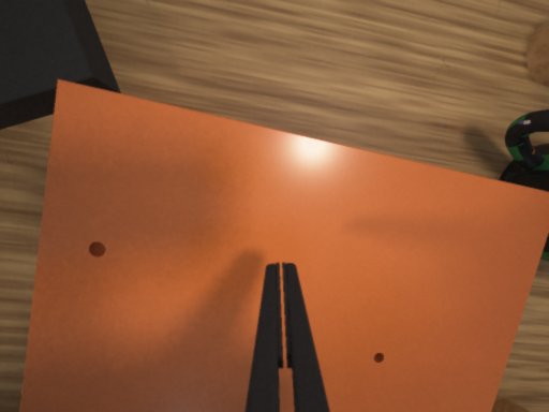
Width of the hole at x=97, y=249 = 0.006 metres
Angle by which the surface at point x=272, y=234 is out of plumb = 90°
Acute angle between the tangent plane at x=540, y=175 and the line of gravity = 2°
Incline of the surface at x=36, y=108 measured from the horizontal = 90°
